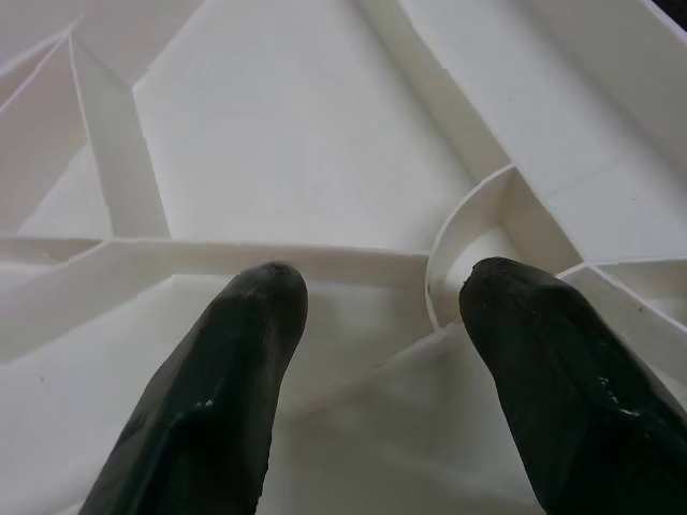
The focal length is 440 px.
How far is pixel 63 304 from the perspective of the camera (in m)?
0.130

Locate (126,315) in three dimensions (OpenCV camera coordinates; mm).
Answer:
(-70, 20, 134)

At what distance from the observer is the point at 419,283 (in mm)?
121

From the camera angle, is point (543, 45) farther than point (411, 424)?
Yes

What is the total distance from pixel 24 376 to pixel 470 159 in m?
0.149

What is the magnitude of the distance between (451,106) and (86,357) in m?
0.133

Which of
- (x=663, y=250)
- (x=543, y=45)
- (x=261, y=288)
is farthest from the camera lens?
(x=543, y=45)

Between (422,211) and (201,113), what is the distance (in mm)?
96

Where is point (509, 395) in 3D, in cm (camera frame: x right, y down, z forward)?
(2.8, 2.6, 7.8)

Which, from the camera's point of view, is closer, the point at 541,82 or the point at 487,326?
the point at 487,326

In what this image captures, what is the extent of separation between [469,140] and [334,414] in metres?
0.083

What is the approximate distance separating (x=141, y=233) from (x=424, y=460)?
0.109 metres

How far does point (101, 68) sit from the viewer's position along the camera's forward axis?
0.579ft

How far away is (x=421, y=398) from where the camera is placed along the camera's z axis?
0.102 metres

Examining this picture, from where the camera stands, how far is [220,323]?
2.73 inches

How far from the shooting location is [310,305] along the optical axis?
0.404 feet

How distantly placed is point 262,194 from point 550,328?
0.332ft

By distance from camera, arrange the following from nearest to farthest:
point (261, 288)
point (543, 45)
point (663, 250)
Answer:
point (261, 288) < point (663, 250) < point (543, 45)

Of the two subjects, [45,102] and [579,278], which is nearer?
[579,278]

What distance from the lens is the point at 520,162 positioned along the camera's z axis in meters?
0.126

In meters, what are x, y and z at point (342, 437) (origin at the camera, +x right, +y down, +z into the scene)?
(-0.002, 0.044, 0.103)

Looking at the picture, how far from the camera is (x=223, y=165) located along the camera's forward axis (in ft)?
0.498

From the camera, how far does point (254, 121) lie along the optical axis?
15.7 cm
